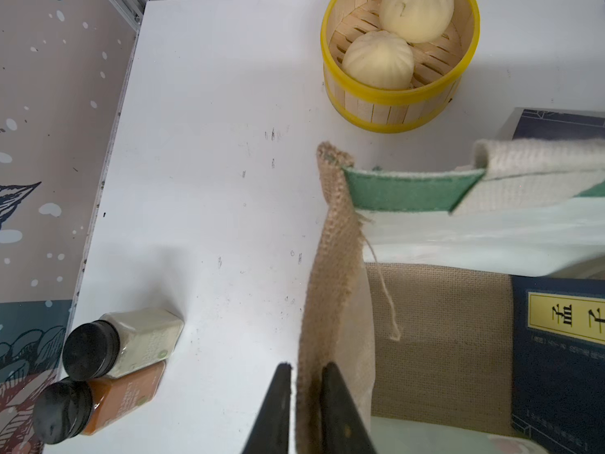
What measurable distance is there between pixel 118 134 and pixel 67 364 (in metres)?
0.293

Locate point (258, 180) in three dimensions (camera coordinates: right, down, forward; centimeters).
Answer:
(-5.5, -5.6, 34.8)

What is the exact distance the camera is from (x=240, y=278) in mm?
329

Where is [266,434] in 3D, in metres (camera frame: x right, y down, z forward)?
(-0.008, 0.045, 0.066)

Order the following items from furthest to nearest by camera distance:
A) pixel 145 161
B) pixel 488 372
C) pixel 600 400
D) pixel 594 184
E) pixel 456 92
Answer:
1. pixel 145 161
2. pixel 456 92
3. pixel 488 372
4. pixel 600 400
5. pixel 594 184

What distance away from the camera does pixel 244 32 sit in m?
0.393

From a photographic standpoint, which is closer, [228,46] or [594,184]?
[594,184]

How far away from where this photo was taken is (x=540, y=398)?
0.238 meters

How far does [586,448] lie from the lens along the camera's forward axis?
20.0 cm

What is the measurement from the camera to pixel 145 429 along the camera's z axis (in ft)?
1.033

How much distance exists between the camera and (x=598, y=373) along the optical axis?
19.9cm

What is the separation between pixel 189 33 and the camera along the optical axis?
1.338 feet

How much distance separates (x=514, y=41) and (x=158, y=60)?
481 mm

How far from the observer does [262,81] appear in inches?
14.68

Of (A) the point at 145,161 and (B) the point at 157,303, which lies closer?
(B) the point at 157,303

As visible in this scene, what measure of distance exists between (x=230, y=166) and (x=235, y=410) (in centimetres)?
26.7

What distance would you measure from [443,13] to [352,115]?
127 millimetres

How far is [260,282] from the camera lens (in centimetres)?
32.4

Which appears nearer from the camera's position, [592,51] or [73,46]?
[592,51]

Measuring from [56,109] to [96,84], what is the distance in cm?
7.9

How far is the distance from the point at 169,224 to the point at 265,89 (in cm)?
21.1

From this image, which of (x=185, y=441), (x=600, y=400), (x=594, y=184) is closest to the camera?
(x=594, y=184)

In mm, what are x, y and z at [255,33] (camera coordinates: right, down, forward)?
(-67, -260, 389)
